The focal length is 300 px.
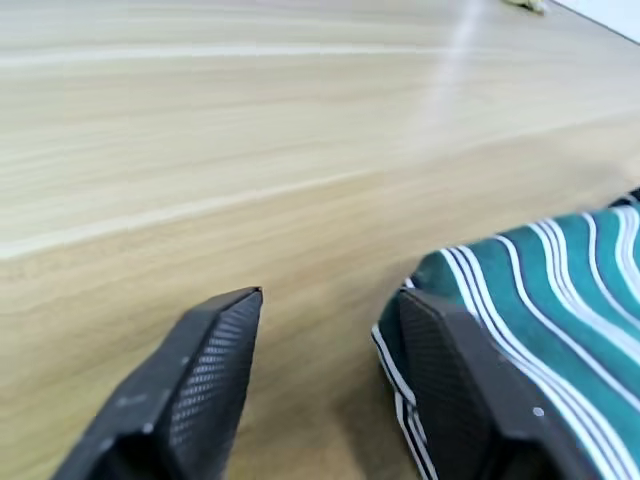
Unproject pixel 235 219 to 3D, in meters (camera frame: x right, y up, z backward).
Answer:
(-0.037, 0.017, -0.125)

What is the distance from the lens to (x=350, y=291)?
4.60 inches

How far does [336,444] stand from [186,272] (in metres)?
0.074

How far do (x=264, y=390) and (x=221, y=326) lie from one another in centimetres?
3.1

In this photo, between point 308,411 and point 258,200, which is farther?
point 258,200

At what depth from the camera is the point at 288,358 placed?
0.098 m

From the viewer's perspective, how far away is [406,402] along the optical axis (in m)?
0.092

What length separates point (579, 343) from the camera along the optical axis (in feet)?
0.357

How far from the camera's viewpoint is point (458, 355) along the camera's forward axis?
62mm

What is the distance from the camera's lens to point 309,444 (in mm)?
86

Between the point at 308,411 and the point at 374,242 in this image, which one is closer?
the point at 308,411

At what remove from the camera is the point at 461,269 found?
0.361 ft

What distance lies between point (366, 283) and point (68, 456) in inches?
3.76

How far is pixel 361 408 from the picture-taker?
9.4 cm

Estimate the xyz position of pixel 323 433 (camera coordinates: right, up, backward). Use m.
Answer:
(0.000, -0.050, -0.088)

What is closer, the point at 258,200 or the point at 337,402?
the point at 337,402

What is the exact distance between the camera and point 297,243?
12.5 cm

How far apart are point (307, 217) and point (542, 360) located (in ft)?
0.331

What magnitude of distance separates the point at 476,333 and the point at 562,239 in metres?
0.103

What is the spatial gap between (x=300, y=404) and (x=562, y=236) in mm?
134

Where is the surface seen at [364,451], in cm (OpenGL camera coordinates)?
(1.1, -5.5, -8.8)
